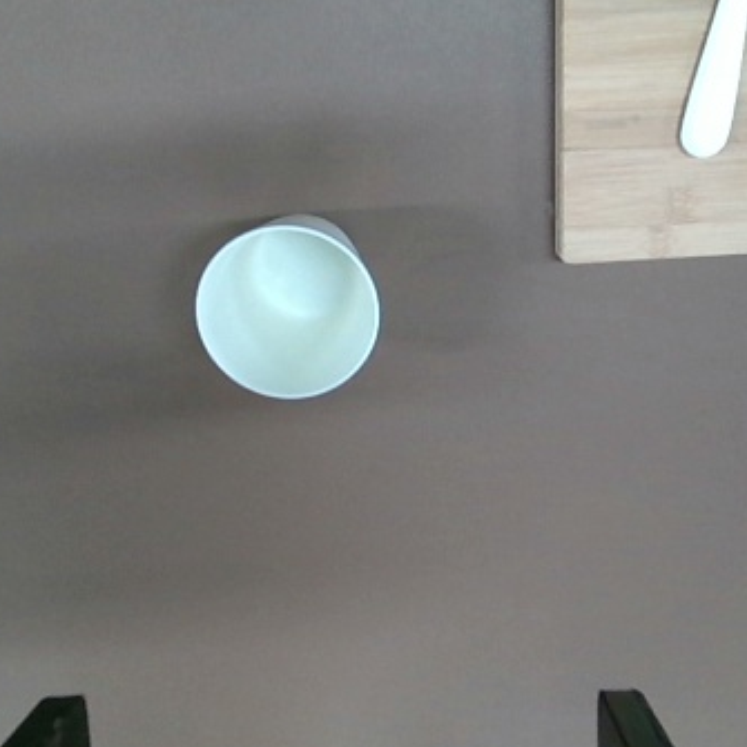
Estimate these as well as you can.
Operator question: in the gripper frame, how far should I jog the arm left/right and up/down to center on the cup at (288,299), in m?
In the gripper frame, pointing the fingers straight at the cup at (288,299) calls for a shift of 0.042 m to the left and 0.074 m up.
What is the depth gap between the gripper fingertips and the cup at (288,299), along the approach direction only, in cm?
Still 28.3 cm.
